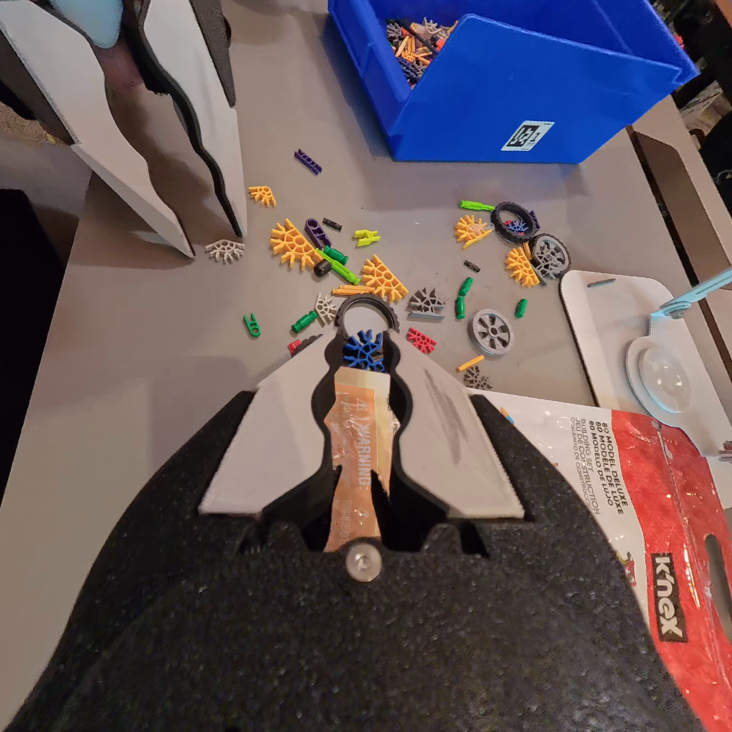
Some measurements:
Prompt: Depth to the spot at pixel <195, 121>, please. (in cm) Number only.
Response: 15.2

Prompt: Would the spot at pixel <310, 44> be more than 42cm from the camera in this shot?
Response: no

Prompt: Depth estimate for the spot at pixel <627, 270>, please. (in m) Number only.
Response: 0.335

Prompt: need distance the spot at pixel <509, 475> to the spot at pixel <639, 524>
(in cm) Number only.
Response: 23.7

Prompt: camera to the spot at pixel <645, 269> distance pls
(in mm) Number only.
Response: 346

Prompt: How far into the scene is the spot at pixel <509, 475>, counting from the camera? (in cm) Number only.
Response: 7.1

